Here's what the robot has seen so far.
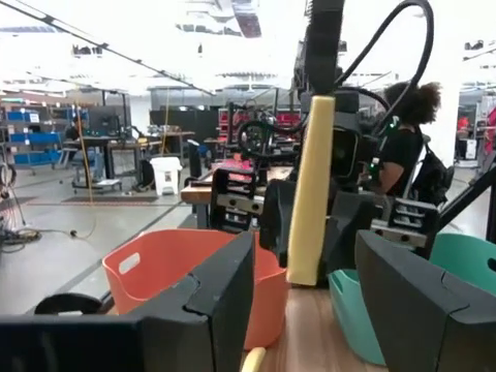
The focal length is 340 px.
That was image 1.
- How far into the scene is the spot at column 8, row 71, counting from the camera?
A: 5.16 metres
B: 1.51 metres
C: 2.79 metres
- A
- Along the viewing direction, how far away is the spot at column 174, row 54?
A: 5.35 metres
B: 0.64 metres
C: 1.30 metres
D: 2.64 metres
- A
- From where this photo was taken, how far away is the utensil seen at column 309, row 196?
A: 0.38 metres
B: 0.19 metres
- B
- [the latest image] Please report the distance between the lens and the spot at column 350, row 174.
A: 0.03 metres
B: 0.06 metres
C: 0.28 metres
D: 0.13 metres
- C
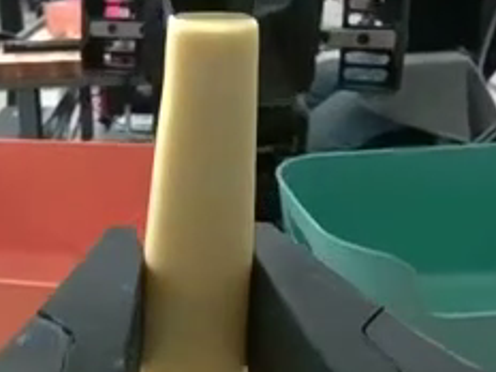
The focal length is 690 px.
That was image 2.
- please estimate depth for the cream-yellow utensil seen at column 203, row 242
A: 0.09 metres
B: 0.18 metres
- A
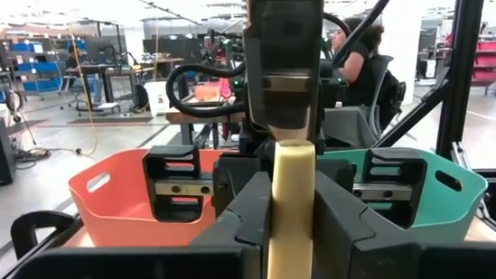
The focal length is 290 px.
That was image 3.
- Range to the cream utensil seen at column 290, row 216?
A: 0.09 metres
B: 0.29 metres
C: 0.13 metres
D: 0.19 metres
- A
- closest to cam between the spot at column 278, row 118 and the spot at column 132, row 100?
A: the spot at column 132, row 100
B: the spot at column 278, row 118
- B
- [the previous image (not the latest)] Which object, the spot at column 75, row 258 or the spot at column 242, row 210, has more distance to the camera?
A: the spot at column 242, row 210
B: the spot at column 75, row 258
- B
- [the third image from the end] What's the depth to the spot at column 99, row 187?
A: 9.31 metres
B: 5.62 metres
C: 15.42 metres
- B
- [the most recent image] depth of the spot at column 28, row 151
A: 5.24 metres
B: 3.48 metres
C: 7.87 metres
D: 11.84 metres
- B
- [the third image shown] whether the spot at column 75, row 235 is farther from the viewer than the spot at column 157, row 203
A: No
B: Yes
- B
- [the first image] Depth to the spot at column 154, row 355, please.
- 0.04 metres
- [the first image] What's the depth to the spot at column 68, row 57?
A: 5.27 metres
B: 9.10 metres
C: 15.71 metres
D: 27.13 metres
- A
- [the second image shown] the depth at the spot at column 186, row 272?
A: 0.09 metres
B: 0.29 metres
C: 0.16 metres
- A
